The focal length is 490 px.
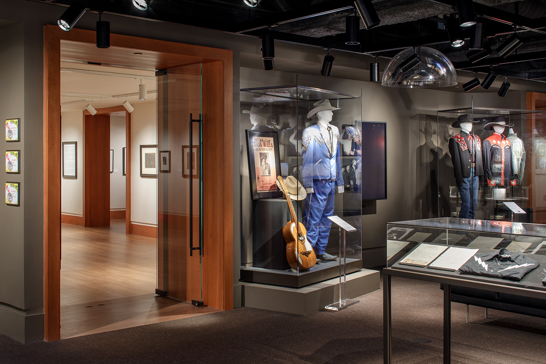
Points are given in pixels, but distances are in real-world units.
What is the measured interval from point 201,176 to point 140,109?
622 cm

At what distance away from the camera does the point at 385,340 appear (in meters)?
3.34

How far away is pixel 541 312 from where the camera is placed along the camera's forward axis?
153 inches

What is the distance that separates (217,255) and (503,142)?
15.9 feet

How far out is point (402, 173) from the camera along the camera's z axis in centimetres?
796

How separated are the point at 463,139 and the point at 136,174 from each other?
702 centimetres

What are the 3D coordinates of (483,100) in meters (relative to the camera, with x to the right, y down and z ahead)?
(3.71, -1.44, 8.55)

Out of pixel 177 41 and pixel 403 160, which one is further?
pixel 403 160

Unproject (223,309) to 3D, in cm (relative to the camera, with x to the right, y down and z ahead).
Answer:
(-53, 137, 519)

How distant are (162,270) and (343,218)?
223 cm

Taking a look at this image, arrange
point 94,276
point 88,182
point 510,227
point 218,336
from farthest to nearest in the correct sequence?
point 88,182, point 94,276, point 218,336, point 510,227

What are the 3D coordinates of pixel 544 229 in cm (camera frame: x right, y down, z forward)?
(170, 30, 304)

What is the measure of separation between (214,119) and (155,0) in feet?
4.65

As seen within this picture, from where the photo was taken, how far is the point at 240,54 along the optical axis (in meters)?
5.45

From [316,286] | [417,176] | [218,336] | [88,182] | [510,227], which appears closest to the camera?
[510,227]

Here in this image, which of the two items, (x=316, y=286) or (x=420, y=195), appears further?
(x=420, y=195)

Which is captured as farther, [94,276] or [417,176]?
[417,176]

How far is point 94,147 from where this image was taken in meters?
12.6

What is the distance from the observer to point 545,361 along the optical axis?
3.71 meters

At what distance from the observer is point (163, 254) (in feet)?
18.7

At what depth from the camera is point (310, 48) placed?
19.7ft

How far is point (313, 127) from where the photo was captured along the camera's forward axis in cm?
538

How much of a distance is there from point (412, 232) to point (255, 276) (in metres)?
2.45
